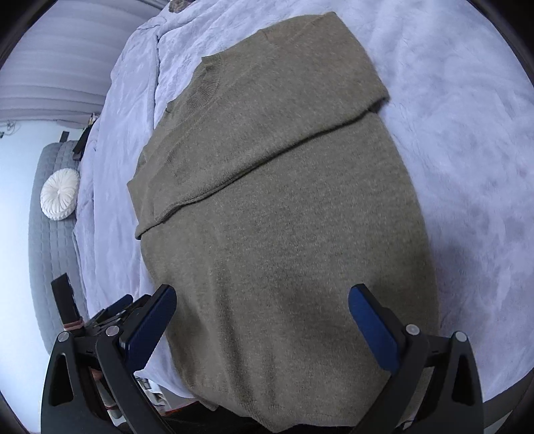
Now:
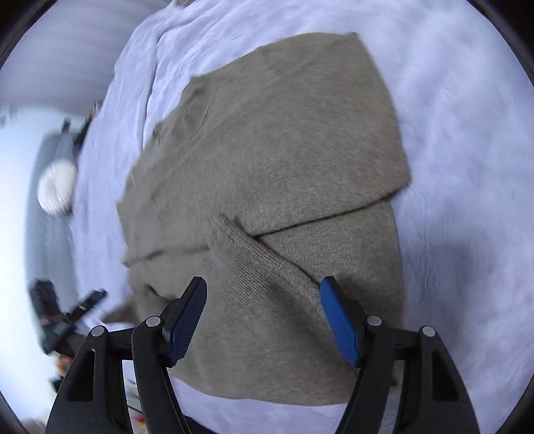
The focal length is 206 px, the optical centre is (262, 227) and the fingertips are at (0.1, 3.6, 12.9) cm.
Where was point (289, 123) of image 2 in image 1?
[291, 74]
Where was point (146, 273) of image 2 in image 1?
[159, 237]
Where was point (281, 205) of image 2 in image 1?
[292, 127]
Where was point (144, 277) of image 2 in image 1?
[157, 242]
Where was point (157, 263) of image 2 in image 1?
[172, 222]
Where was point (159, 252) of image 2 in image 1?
[177, 207]
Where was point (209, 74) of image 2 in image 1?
[219, 54]
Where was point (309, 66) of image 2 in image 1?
[301, 37]
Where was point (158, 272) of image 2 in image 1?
[172, 232]
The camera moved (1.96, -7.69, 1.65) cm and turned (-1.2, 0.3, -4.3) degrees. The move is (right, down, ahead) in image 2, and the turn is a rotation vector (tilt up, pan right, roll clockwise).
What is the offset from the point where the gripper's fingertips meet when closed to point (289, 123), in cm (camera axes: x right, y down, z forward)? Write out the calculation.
In image 1: (291, 74)
Lens distortion: too large to triangulate
Estimated depth ≈ 15.1 cm
Right of the camera ≈ 2.3 cm
Down from the camera ≈ -8.5 cm
From the fingertips = (right, down, depth) - fingertips = (2.3, -8.5, 15.1) - (0.1, 3.6, 12.9) = (2.2, -12.1, 2.2) cm
Between the fingers? no
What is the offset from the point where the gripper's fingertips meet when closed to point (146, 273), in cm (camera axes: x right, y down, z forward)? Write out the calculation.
In image 1: (159, 237)
Lens distortion: too large to triangulate
Estimated depth ≈ 28.0 cm
Right of the camera ≈ -18.0 cm
Down from the camera ≈ 7.1 cm
From the fingertips = (right, down, depth) - fingertips = (-18.0, 7.1, 28.0) - (0.1, 3.6, 12.9) = (-18.1, 3.5, 15.1) cm
Between the fingers? no
